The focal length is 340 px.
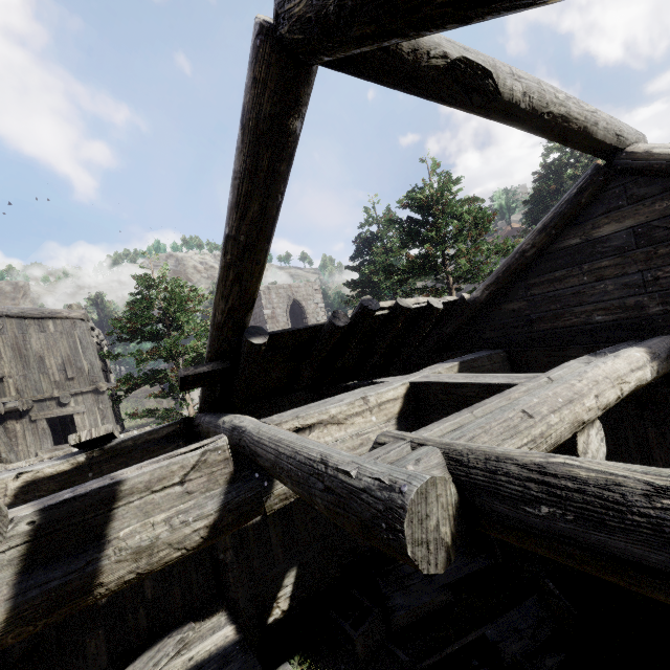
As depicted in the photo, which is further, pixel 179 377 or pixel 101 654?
pixel 101 654

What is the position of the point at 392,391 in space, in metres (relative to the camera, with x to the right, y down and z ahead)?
(0.73, 0.71, 4.27)

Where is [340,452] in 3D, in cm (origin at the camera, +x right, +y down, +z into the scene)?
(4, 75, 213)

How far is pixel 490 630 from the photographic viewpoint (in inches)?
196

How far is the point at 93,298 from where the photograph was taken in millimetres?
46312

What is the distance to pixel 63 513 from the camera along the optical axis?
248 cm

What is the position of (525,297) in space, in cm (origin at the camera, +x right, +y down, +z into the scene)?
(322, -63, 568)

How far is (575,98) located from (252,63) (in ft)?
11.9

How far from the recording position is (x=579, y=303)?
5023 millimetres

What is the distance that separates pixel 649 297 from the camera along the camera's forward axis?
437 centimetres

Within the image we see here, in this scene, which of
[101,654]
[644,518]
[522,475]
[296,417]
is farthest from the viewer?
[101,654]

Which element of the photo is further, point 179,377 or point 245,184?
point 179,377

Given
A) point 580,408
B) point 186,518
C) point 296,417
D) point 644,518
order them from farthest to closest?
point 296,417 → point 186,518 → point 580,408 → point 644,518

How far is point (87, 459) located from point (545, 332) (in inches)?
278

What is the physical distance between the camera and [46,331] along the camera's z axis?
1116 cm

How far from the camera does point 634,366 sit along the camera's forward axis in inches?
127

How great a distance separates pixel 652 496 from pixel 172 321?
15717 millimetres

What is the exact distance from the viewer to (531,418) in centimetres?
227

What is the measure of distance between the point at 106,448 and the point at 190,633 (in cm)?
281

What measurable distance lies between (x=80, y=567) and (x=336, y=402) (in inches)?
101

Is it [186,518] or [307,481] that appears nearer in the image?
[307,481]

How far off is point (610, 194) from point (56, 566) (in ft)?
23.6

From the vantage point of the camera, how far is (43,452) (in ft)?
34.5
